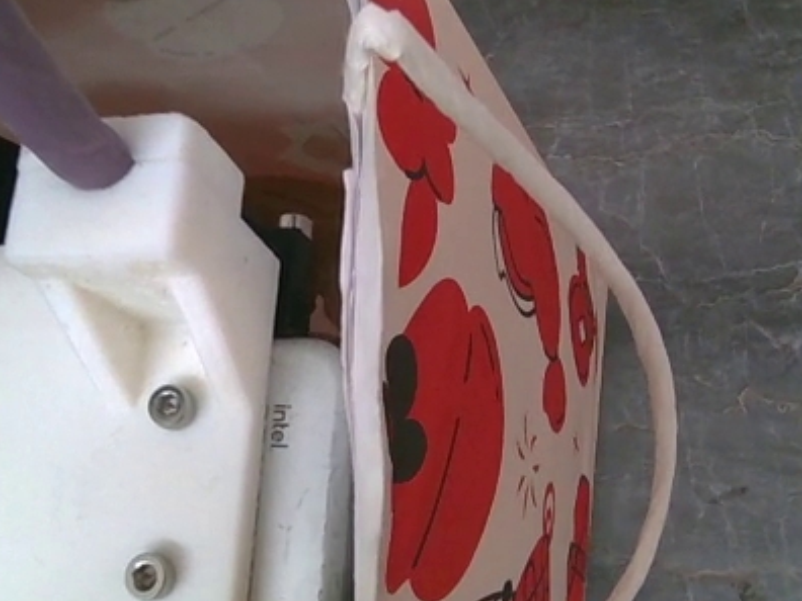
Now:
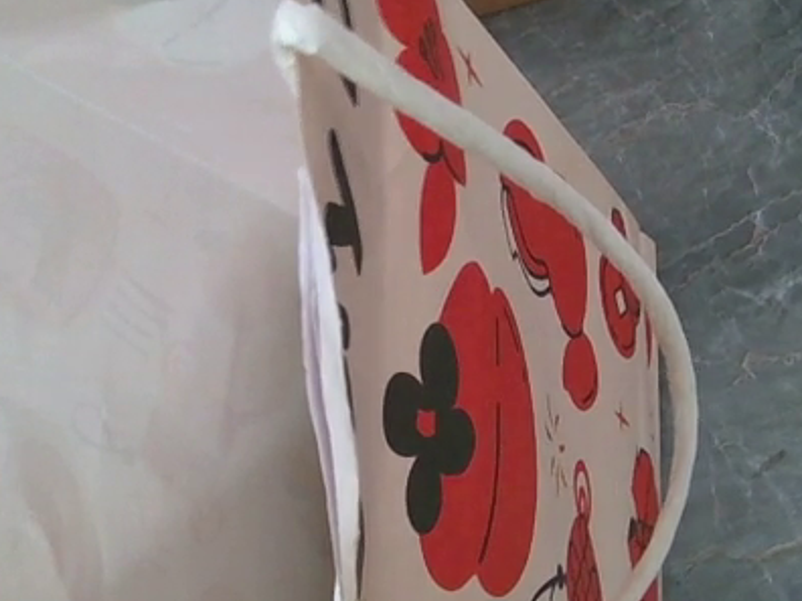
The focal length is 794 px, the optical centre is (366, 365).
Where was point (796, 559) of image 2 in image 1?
[721, 588]
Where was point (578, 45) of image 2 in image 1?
[694, 41]
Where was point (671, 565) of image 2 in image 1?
[606, 557]
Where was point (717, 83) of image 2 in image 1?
out of view
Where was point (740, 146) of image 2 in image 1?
out of view
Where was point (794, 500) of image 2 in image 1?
[740, 535]
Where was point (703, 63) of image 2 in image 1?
out of view
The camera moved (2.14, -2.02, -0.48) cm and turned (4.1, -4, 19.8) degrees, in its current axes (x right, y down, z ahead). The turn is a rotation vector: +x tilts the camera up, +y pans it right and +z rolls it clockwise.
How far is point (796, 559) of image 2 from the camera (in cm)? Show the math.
Same point in image 1: (721, 588)
Lens distortion: small
Without the rotation = (721, 588) rotated by (-4.1, 4, -19.8) degrees = (864, 507)
Parallax in x = 864 − 796 = 68 px
Pixels from centre = 864 − 366 = 498 px
Depth = (focal length × move right − pixels from centre × move ahead) ÷ parallax = (794 × 2.14 − 498 × (-0.48)) ÷ 68 = (1699.16 − (-239.04)) ÷ 68 = 1938.2 ÷ 68 = 28.5 cm
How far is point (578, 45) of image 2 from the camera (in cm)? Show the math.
Same point in image 1: (694, 41)
Lens distortion: small
Without the rotation = (694, 41) rotated by (-4.1, 4, -19.8) degrees = (628, -3)
Parallax in x = 628 − 578 = 50 px
Pixels from centre = 628 − 366 = 262 px
Depth = (focal length × move right − pixels from centre × move ahead) ÷ parallax = (794 × 2.14 − 262 × (-0.48)) ÷ 50 = (1699.16 − (-125.76)) ÷ 50 = 1824.92 ÷ 50 = 36.5 cm
